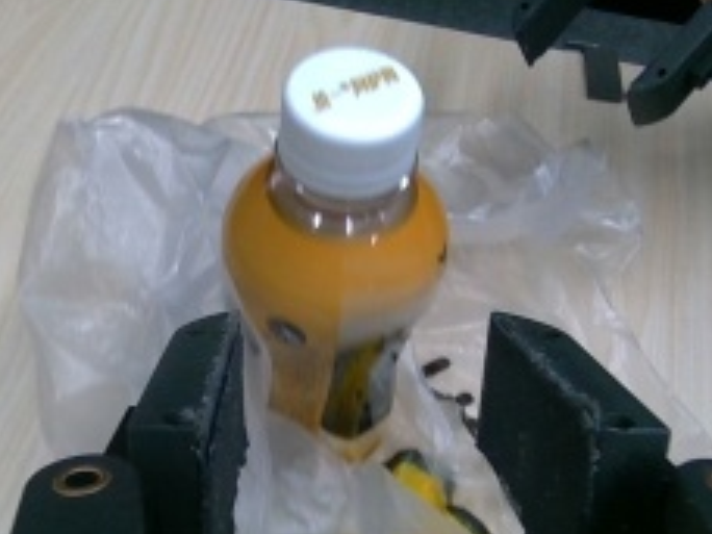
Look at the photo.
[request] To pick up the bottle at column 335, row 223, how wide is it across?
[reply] 2.2 inches.
